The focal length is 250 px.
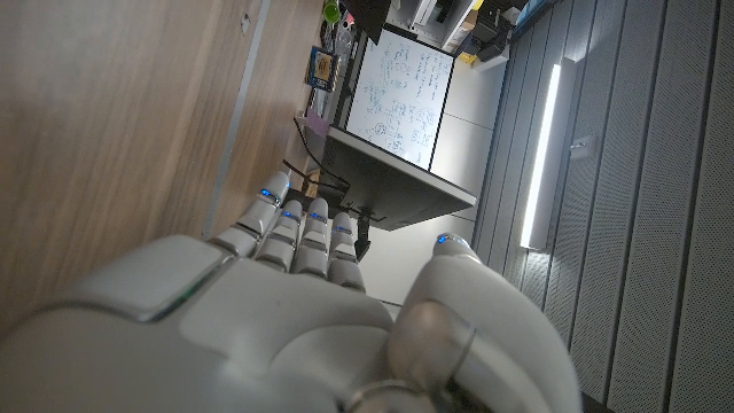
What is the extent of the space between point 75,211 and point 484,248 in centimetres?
240.6

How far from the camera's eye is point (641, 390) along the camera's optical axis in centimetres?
105.9

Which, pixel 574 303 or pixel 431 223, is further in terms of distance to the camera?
pixel 431 223

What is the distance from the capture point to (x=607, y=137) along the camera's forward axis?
1.433 meters

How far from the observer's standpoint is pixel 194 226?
9.06 inches

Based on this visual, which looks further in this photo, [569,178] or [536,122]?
[536,122]

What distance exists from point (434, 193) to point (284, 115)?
357mm

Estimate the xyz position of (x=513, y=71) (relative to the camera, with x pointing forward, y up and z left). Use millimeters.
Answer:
(2418, 1240, -1438)

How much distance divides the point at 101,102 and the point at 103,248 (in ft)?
0.235

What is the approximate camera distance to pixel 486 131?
97.55 inches

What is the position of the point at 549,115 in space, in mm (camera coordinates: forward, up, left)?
(1695, 600, -1253)

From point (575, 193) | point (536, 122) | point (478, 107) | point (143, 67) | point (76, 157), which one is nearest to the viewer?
point (76, 157)

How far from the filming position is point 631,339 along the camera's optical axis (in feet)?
3.714

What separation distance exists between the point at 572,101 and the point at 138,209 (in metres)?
2.293

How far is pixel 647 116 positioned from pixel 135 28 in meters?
1.944

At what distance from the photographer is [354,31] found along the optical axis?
2096mm

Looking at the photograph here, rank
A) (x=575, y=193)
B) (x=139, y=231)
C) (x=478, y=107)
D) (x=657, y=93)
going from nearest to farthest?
(x=139, y=231)
(x=657, y=93)
(x=575, y=193)
(x=478, y=107)

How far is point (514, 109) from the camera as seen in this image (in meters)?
2.273

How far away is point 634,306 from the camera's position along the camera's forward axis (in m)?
1.143

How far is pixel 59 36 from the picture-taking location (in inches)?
3.79

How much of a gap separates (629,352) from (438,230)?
1381 millimetres

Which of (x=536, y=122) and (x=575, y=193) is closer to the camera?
(x=575, y=193)

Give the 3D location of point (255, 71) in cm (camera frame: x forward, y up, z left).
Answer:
(28.2, 14.5, 11.9)
